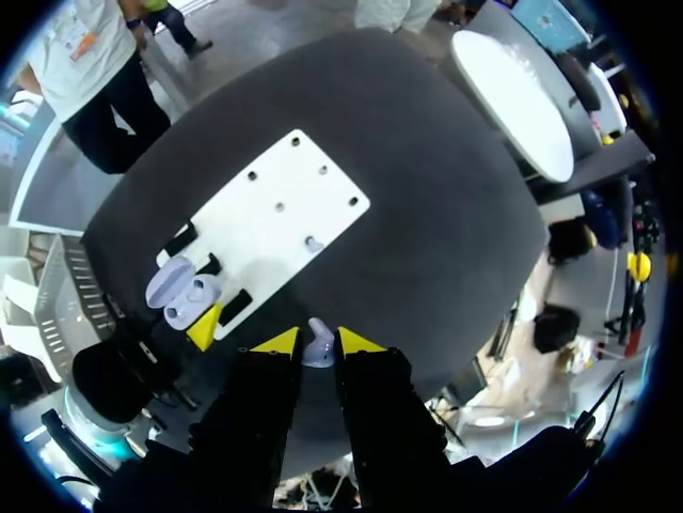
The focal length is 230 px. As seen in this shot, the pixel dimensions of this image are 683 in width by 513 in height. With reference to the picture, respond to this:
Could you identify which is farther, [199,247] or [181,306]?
[199,247]

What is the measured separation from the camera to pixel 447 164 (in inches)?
12.76

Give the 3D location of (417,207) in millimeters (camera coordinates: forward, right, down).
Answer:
(317, 134, -62)

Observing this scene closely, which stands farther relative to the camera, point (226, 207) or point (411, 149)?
point (411, 149)

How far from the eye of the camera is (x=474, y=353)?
0.315 metres

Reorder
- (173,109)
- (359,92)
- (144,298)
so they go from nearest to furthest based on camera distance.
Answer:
(144,298) → (359,92) → (173,109)

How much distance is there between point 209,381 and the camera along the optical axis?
273 mm

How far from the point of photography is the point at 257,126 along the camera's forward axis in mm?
302

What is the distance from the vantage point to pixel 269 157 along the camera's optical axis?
29.8 cm

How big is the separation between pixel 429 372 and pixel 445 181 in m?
0.316

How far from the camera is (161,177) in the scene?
0.930 feet

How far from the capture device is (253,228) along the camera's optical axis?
29.1 cm

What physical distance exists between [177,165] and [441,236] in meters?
0.433

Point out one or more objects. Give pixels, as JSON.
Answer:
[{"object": "small lavender earbud", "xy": [318, 346]}]

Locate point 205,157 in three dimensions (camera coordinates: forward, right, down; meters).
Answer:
(0.293, -0.190, -0.142)

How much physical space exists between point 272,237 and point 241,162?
0.405 ft

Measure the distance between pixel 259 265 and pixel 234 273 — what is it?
38mm

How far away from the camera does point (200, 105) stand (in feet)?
0.967
